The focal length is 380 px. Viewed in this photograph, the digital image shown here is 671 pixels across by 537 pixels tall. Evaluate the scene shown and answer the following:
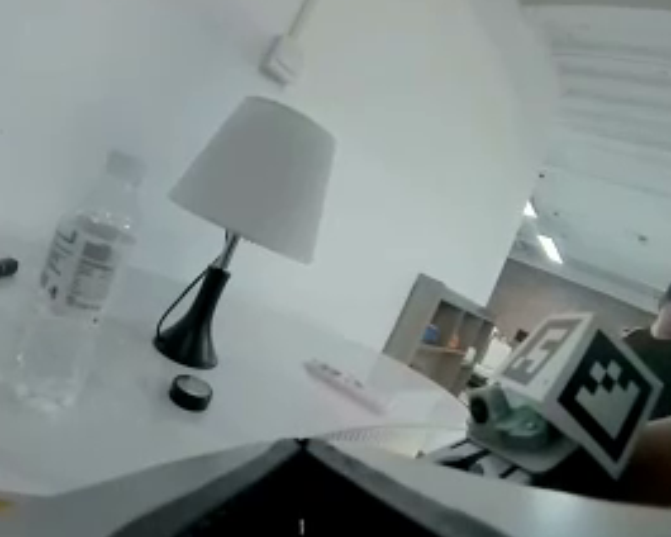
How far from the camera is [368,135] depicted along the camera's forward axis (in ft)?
3.683

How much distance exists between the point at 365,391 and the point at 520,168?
1.867 m

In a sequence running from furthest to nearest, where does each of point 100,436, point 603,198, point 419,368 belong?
point 603,198 → point 419,368 → point 100,436

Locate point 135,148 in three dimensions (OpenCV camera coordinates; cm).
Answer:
(-39.9, -24.2, 68.2)

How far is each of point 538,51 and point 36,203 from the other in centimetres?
233.9

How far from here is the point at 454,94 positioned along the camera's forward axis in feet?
4.509

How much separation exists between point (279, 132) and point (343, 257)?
0.804m

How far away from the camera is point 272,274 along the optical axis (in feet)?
3.426

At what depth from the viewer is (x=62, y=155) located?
0.589m

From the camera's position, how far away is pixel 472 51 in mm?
1370

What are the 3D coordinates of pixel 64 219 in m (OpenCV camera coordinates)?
(-0.204, -0.037, 0.246)

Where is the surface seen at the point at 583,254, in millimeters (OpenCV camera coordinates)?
(3198, -162, 4508)

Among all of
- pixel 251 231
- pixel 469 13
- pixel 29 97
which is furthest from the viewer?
pixel 469 13

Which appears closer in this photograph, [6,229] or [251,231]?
[251,231]

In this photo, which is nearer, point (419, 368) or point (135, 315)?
point (135, 315)

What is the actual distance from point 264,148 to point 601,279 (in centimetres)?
550.0

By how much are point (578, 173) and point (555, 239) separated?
1573mm

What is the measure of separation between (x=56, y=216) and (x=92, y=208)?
0.512 metres

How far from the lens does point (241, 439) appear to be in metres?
0.383

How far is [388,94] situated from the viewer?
112.6 centimetres

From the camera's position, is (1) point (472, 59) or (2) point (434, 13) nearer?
(2) point (434, 13)

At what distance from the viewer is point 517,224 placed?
230.5cm

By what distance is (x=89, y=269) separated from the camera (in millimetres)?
250
